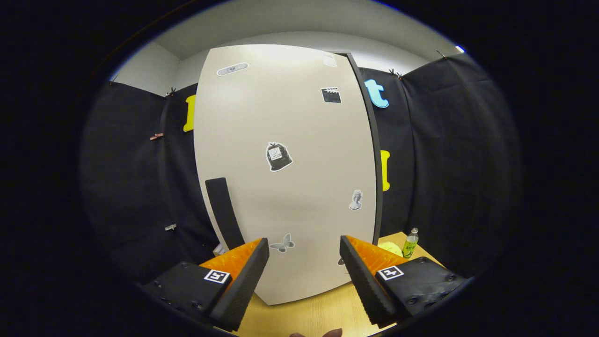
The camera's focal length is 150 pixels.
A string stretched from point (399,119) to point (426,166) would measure 417 mm.
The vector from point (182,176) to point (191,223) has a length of 319 mm.
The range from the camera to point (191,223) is 679 mm.
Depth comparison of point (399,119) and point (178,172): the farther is point (399,119).
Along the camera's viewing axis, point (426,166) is 805 mm out.
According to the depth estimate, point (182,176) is 667 mm from the camera.
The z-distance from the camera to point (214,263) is 82 mm.
